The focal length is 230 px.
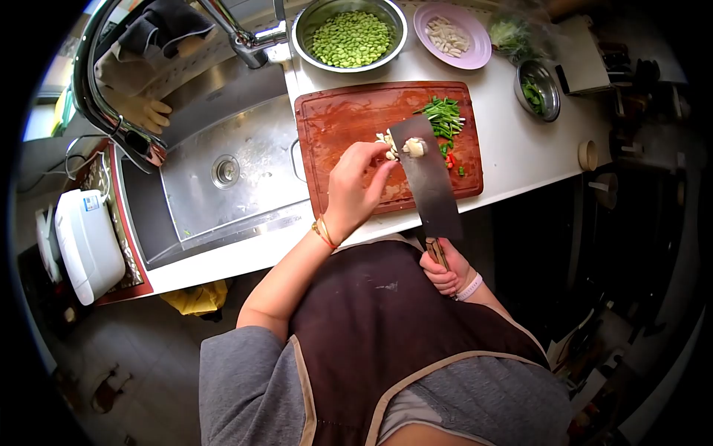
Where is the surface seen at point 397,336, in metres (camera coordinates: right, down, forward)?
(0.036, 0.129, 0.232)

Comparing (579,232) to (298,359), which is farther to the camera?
(579,232)

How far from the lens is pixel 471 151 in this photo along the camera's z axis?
47.5cm

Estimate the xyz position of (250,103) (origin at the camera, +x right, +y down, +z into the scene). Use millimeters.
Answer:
(-353, -362, 573)

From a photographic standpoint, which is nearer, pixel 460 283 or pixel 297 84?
pixel 460 283

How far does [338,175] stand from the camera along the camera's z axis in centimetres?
28.3

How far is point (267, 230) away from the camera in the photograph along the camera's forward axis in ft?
1.664

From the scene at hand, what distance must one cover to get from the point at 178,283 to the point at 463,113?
35.91 inches

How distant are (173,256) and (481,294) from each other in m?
0.789

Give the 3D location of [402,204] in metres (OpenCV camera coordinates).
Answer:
(0.081, -0.035, 0.489)

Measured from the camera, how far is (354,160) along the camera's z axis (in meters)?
0.277

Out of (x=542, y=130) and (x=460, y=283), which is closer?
(x=460, y=283)

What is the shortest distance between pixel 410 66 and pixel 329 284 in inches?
18.93

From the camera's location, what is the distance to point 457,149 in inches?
18.54

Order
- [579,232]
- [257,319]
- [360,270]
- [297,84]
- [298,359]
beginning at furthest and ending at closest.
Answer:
[579,232]
[297,84]
[360,270]
[257,319]
[298,359]

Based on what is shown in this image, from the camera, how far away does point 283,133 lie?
630 mm

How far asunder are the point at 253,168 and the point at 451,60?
629 millimetres

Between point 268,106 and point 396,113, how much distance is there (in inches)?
16.23

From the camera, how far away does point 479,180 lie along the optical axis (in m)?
0.495

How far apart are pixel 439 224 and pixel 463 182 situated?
196 millimetres

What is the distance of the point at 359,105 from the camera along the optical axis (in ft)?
1.409

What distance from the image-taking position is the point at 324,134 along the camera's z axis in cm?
43.5

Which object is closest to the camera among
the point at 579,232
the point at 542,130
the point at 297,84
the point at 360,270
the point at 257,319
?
the point at 257,319
